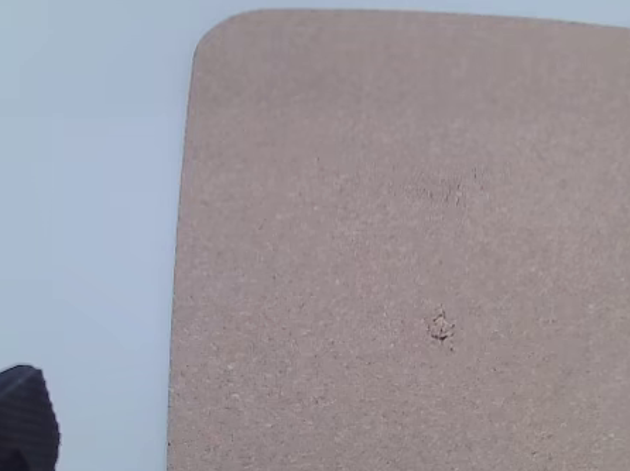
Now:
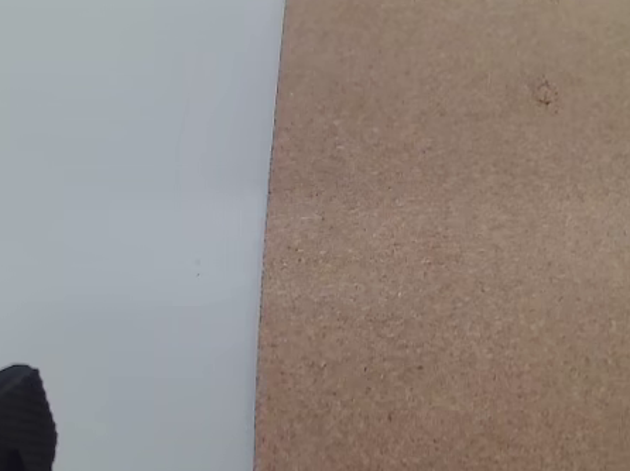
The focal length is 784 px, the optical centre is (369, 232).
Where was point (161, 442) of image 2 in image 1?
out of view
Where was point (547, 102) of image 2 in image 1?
[442, 337]
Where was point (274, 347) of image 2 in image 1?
out of view
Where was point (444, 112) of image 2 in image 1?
[336, 353]
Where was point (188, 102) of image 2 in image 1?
[83, 330]
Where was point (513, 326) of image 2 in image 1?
out of view
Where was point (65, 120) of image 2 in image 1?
out of view
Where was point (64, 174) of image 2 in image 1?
out of view
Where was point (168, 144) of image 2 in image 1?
[68, 379]
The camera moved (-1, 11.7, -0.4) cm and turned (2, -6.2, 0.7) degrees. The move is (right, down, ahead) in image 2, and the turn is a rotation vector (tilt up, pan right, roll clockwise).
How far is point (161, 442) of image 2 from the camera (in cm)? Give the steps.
Match in image 1: out of view, so can't triangulate
Depth by eye ≈ 26.9 cm
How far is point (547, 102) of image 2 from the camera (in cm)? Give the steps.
Match in image 1: (442, 337)
Lens distortion: small
Without the rotation = (442, 337) rotated by (-2, 6.2, -0.7) degrees = (531, 366)
Disparity in y = 366 - 102 = 264 px
Pixels from centre = 366 - 232 = 134 px
Depth = (focal length · move down - pixels from centre · move ahead) / disparity = (784 · 11.7 - 134 · (-0.4)) / 264 = (9172.8 - (-53.6)) / 264 = 9226.4 / 264 = 34.9 cm
